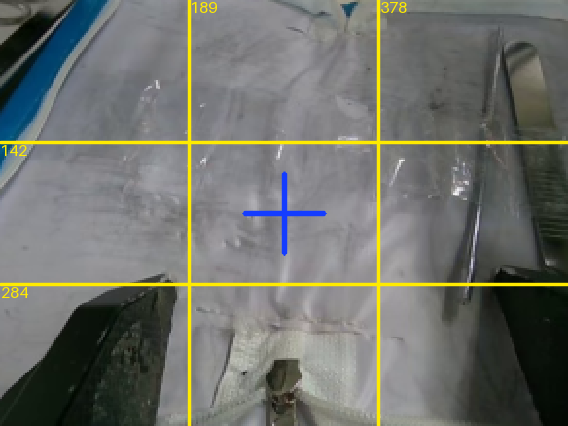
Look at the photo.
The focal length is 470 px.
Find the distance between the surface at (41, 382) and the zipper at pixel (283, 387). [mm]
45 mm
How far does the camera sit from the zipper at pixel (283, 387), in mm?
89 mm
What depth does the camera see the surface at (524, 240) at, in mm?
107 mm
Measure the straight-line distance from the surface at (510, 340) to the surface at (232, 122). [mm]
93 mm
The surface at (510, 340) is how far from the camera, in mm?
93 mm
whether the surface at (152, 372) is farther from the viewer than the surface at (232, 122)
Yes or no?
no
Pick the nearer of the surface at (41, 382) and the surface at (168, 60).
the surface at (41, 382)
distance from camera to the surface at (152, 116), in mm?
145 mm
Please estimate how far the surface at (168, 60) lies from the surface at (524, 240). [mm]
124 mm
